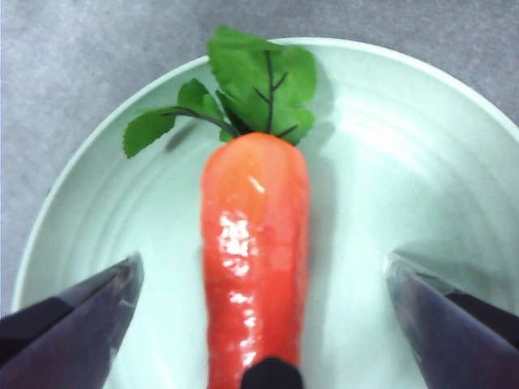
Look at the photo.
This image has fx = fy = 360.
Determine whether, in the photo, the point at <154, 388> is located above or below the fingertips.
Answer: below
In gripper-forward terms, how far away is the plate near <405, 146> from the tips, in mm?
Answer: approx. 26 mm
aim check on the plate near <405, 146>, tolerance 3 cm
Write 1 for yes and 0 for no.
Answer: 0
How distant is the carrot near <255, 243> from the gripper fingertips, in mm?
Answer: approx. 22 mm
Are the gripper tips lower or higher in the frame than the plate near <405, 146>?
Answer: lower
